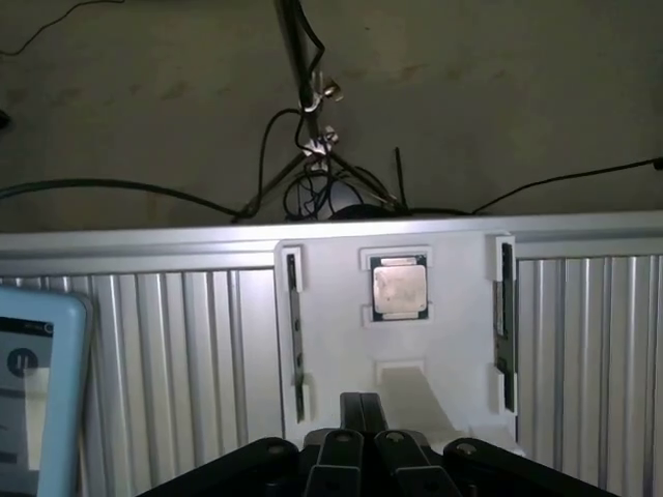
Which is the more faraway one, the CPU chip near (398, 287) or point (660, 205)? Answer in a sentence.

Point (660, 205) is the farther one.

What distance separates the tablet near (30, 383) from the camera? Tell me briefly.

Depth: 12.5 in.

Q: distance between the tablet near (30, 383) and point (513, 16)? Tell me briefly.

About 54.8 in apart.

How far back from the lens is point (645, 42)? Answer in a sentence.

Its depth is about 46.2 in.

